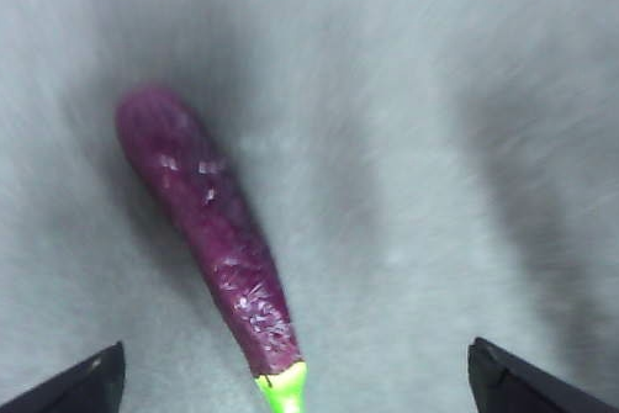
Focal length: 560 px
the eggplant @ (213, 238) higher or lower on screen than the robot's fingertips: higher
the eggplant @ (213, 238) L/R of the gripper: left
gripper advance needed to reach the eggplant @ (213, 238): 11.9 centimeters
